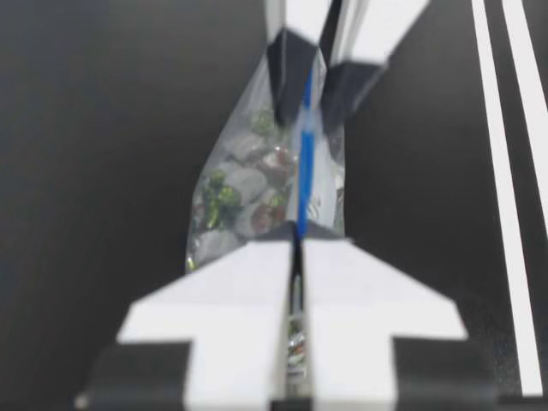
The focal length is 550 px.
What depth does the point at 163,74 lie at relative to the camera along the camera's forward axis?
1.221 ft

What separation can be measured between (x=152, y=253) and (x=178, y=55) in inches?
6.36

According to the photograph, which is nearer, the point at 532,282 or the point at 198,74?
the point at 532,282

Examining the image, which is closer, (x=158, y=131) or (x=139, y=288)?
(x=139, y=288)

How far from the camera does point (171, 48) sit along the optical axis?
389 millimetres

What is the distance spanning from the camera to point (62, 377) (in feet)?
0.816

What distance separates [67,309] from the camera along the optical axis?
0.878 ft

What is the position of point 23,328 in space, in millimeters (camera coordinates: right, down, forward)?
(-128, 60, 260)

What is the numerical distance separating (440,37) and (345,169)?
165 mm

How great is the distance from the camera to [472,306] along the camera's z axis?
29.1 centimetres

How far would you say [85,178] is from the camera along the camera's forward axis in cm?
31.5

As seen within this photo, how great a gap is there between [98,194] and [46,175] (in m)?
0.033

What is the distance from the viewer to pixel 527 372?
0.894 feet

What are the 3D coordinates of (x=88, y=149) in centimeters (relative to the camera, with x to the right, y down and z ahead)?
(-12.1, -3.2, 32.8)

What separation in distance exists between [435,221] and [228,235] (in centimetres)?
12.8

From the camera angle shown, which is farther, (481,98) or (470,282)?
(481,98)

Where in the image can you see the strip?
(301,171)

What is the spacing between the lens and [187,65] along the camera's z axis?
380 mm
